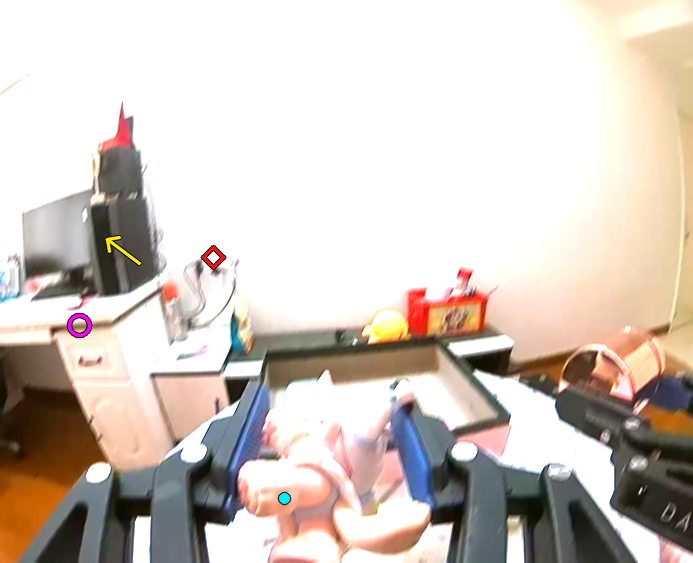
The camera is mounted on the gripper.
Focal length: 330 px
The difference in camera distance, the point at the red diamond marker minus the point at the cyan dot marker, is 52 inches.
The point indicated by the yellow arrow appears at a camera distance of 39 inches.
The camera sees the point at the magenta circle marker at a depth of 33 inches.
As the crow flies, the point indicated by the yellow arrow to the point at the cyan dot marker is 50 inches.
